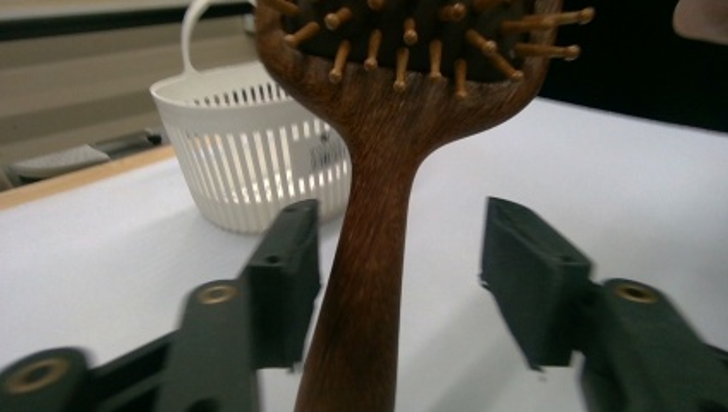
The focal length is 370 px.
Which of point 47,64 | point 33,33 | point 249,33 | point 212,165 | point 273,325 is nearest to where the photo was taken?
point 273,325

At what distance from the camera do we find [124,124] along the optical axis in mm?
1265

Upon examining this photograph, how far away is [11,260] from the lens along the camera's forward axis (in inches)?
10.54

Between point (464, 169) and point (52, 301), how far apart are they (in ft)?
1.089

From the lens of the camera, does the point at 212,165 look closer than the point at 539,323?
No

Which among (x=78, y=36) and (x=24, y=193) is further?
(x=78, y=36)

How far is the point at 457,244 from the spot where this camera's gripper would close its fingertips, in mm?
162

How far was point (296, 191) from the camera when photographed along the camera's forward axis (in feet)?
0.867

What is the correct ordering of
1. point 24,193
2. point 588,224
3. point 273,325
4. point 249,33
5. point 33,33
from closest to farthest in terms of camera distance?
point 273,325
point 588,224
point 24,193
point 33,33
point 249,33

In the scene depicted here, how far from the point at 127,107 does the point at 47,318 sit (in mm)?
1263

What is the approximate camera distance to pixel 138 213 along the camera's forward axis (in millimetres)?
314

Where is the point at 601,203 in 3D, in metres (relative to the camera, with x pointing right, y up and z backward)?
(0.193, 0.002, -0.301)

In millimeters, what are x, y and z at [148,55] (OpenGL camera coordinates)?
(-714, 497, -1221)

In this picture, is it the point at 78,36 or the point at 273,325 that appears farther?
the point at 78,36

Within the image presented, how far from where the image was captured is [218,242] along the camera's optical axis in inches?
10.85

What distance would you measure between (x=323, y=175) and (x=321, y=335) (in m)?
0.197

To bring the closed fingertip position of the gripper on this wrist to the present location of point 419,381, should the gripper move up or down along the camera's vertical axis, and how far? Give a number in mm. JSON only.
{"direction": "down", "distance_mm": 77}

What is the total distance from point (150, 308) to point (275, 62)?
0.199 m

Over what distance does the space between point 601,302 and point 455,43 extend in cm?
6.3

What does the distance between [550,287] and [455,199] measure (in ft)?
0.798

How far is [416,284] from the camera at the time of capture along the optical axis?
0.234 meters

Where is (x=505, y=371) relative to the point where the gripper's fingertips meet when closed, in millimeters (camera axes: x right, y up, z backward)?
(59, -73, -68)

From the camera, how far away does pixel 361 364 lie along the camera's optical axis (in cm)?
8.1

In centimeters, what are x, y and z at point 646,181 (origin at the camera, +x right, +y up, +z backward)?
(25.0, 2.2, -32.8)

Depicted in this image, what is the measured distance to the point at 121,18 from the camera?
89.6 centimetres

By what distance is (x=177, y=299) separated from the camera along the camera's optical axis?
0.230 meters

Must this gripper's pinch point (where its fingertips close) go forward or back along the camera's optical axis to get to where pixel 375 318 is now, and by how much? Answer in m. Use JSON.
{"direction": "back", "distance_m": 0.031}
